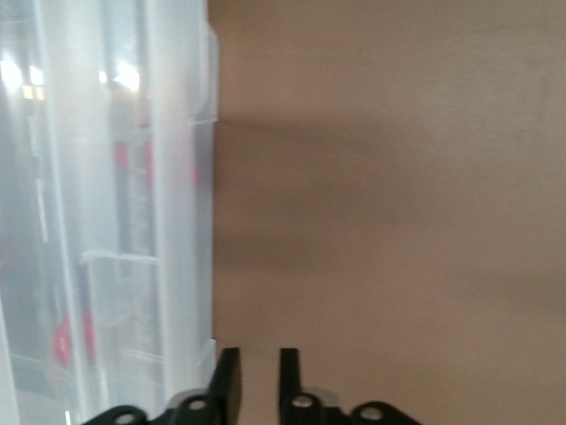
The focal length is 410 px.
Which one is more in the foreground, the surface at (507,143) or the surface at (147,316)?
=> The surface at (147,316), I think.
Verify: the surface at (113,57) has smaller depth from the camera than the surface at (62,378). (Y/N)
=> Y
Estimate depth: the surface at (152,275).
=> Looks like 17.8 centimetres.
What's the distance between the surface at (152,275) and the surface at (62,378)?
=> I get 7.7 centimetres.
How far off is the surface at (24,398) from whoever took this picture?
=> Close to 19.5 centimetres.
